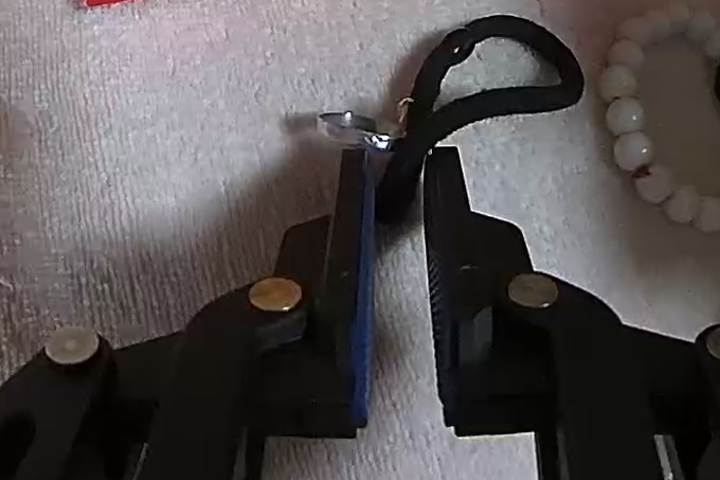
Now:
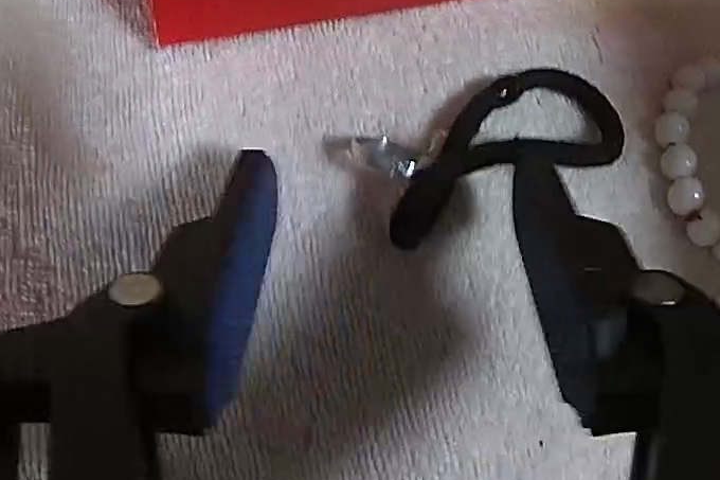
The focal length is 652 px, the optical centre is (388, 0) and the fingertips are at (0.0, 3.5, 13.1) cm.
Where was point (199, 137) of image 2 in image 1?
[129, 99]
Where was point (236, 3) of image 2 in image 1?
out of view
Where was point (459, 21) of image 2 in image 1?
out of view
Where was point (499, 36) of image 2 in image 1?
out of view
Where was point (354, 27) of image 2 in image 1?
out of view
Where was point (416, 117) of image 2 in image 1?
[352, 74]
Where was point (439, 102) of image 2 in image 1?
[383, 61]
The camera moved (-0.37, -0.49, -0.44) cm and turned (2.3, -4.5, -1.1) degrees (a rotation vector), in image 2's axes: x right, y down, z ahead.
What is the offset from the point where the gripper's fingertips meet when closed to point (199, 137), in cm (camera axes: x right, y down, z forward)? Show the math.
Same point in image 1: (129, 99)
Lens distortion: significant, but it mostly cancels in the depth
With the camera's turn undone = (129, 99) rotated by (-2.3, 4.5, 1.1) degrees = (183, 118)
Parallax in y = 118 − 137 = -19 px
Pixels from centre = 118 − 0 = 118 px
Depth = (focal length × move down − pixels from centre × move ahead) ÷ parallax = (652 × (-0.49) − 118 × (-0.44)) ÷ (-19) = (-319.48 − (-51.92)) ÷ (-19) = -267.56 ÷ (-19) = 14.1 cm
Right of the camera ≈ -4.3 cm
Down from the camera ≈ 3.1 cm
Offset = (right, down, depth) − fingertips = (-4.3, 3.1, 14.1) − (0.0, 3.5, 13.1) = (-4.3, -0.4, 1.0) cm
Between the fingers? maybe
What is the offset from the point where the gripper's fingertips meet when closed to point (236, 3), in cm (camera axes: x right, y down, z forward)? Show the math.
Same point in image 1: out of view, so can't triangulate
Depth ≈ 14.2 cm
Right of the camera = (x − centre x) × depth ÷ focal length = (236 − 388) × 14.2 ÷ 652 = -3.3 cm
Down from the camera = (y − centre y) × depth ÷ focal length = (3 − 0) × 14.2 ÷ 652 = 0.1 cm
Offset = (right, down, depth) − fingertips = (-3.3, 0.1, 14.2) − (0.0, 3.5, 13.1) = (-3.3, -3.4, 1.1) cm
Between the fingers? no
